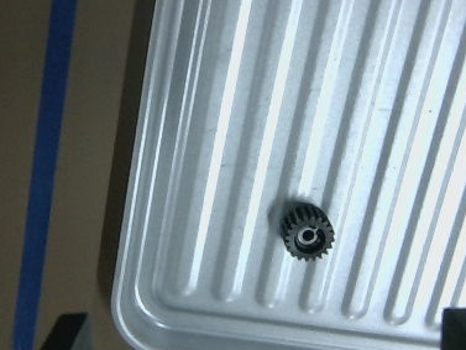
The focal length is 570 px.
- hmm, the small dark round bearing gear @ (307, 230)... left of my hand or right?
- My answer: right.
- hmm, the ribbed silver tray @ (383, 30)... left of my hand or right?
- My answer: right.
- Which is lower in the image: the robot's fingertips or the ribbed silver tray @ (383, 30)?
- In the image, the robot's fingertips appear lower than the ribbed silver tray @ (383, 30).
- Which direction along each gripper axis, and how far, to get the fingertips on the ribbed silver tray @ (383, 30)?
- Go 54 mm right, 84 mm up and 83 mm forward.
